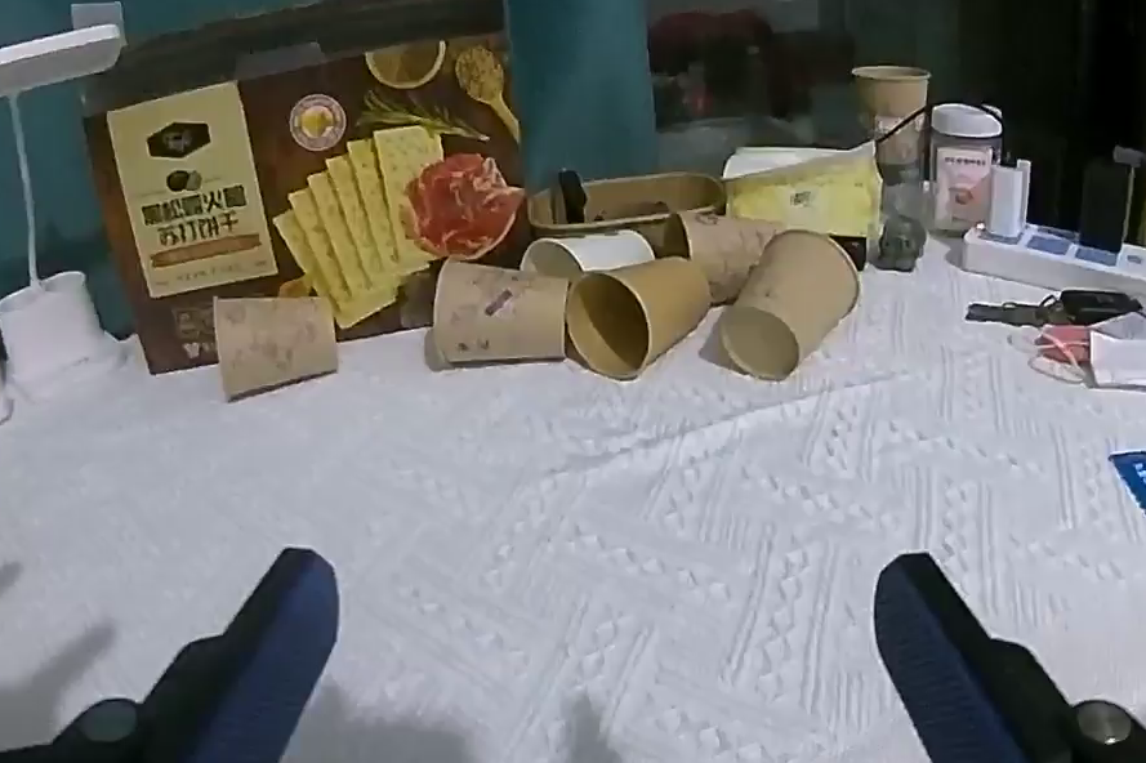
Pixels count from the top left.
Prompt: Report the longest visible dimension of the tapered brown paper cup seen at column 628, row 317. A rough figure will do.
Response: 10 cm

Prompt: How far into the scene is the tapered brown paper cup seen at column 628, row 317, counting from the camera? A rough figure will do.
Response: 53 cm

